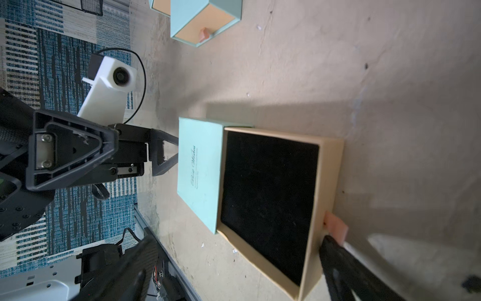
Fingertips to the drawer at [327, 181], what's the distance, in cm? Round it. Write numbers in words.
six centimetres
